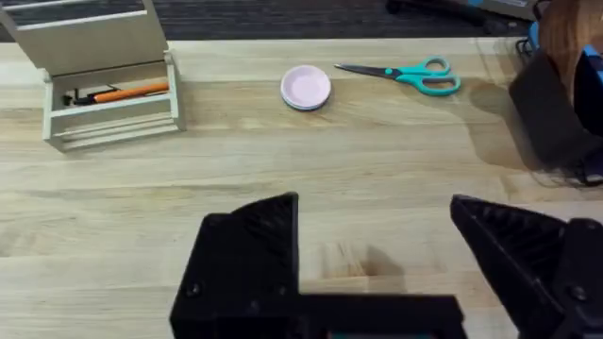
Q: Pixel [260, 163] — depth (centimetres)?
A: 51.8
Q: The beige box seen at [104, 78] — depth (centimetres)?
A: 54.0
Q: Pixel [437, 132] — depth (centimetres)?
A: 55.0
